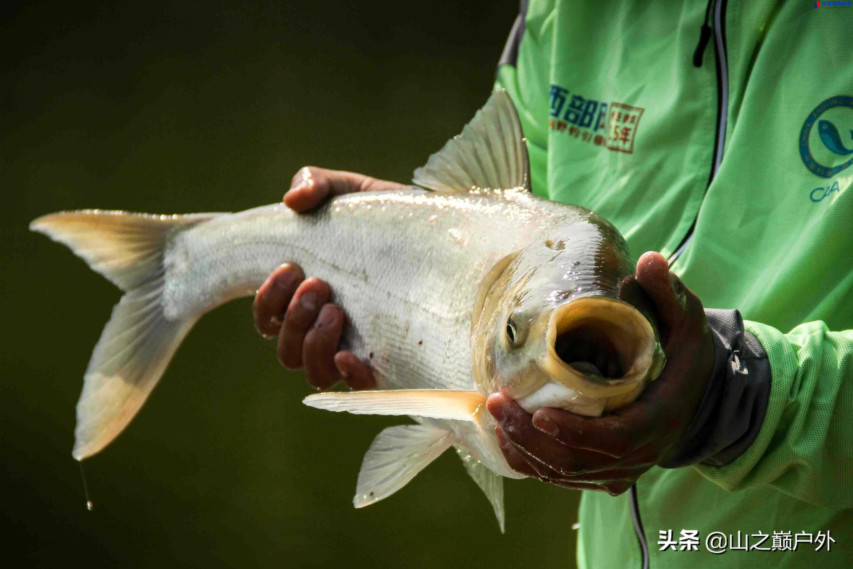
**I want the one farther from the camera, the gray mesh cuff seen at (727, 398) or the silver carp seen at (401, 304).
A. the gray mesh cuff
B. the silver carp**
B. the silver carp

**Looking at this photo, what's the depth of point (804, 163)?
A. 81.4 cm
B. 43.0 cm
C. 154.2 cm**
A. 81.4 cm

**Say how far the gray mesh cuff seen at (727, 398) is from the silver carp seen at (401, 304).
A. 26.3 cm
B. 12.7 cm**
A. 26.3 cm

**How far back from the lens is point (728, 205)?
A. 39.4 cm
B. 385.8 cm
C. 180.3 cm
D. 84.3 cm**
D. 84.3 cm

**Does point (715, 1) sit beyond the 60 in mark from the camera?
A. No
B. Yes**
A. No

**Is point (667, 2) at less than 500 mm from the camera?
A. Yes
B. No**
B. No

